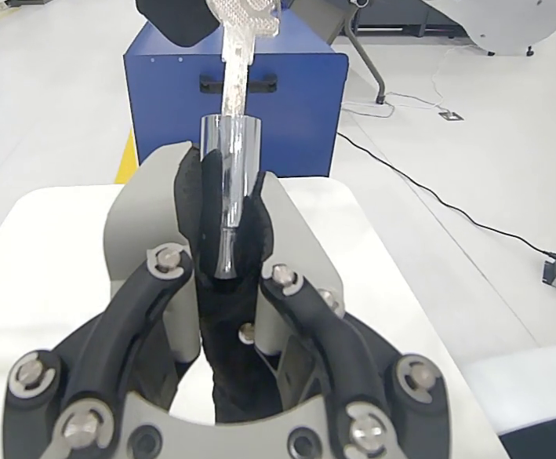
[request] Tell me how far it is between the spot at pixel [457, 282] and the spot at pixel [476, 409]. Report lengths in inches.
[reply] 43.5in
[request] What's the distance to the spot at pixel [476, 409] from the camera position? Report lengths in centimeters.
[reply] 41.6cm
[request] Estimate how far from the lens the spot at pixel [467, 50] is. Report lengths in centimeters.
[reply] 382.8cm
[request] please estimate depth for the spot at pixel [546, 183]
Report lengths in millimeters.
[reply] 2006mm
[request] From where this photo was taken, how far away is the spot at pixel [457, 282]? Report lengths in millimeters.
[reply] 1431mm
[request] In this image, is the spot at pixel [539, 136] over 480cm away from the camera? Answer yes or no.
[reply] no
